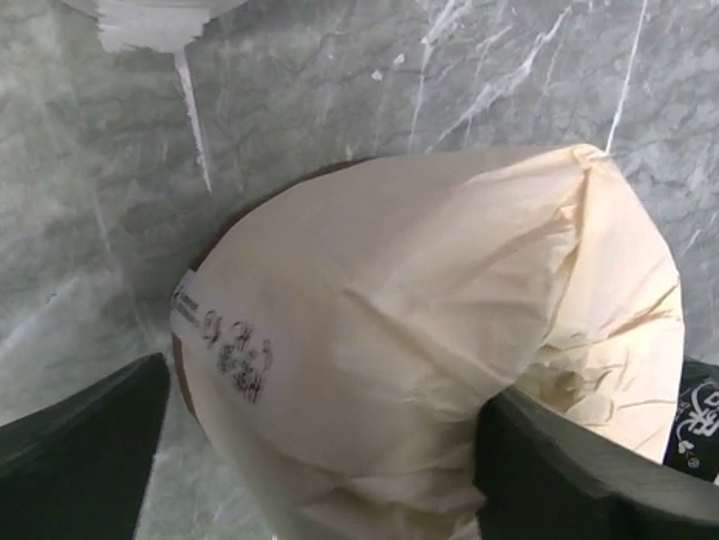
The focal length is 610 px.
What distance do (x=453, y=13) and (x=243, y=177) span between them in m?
0.103

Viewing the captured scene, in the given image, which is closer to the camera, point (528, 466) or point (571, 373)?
point (528, 466)

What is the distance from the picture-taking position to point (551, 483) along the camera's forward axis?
0.086m

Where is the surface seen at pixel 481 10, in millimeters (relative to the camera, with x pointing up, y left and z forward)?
(100, -47, 239)

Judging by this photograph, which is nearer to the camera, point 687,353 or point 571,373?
point 571,373

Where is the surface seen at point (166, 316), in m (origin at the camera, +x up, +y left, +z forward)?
(-0.016, 0.066, 0.203)

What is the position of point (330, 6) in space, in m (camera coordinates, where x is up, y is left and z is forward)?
(0.090, 0.010, 0.211)

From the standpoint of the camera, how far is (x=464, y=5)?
235 mm

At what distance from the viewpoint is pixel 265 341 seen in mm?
119

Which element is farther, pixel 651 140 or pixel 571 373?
pixel 651 140

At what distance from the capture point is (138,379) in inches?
5.04

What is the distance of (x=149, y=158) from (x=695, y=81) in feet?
0.861

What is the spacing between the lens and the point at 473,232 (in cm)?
11.4

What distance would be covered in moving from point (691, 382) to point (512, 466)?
167 millimetres

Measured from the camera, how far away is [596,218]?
12.5 cm

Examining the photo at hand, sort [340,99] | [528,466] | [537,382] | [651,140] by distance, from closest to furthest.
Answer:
[528,466] → [537,382] → [340,99] → [651,140]

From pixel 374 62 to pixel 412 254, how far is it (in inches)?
5.25

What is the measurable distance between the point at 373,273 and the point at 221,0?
0.084 m

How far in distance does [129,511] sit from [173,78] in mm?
131

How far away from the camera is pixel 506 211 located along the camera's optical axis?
0.117m

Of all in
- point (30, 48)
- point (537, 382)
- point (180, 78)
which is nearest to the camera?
point (537, 382)

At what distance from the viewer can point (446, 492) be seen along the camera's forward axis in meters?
0.112

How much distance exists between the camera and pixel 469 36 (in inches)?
9.41
